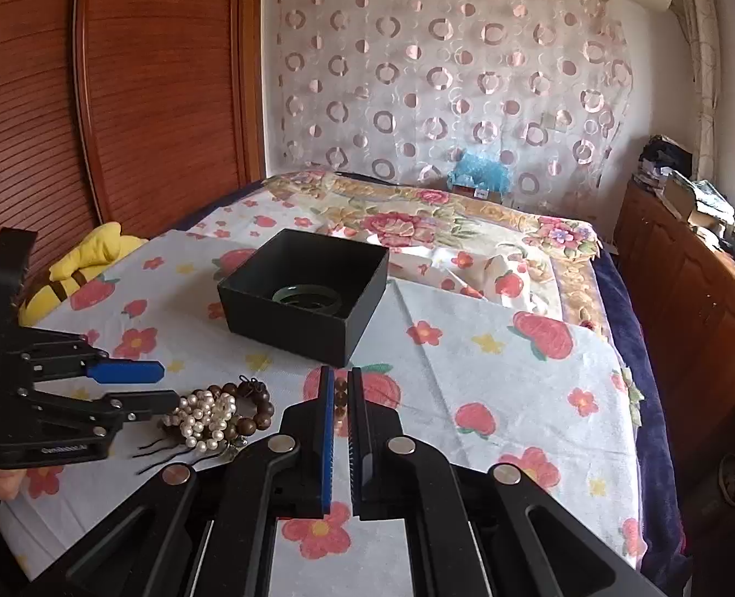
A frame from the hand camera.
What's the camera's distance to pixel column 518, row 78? 147.8 cm
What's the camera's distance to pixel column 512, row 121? 165.5 cm
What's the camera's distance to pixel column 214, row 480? 6.6 cm
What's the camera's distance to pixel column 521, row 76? 146.2 cm
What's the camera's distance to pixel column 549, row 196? 177.2 cm
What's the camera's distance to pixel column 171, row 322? 31.6 cm
